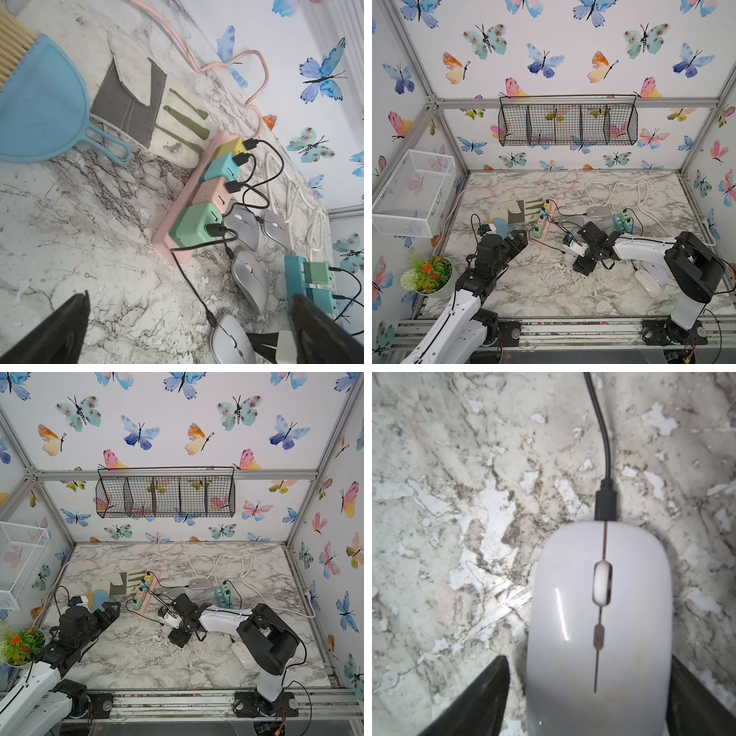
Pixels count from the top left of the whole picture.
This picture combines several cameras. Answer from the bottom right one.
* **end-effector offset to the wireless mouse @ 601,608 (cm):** right: 0.8 / up: 3.7 / back: 0.4
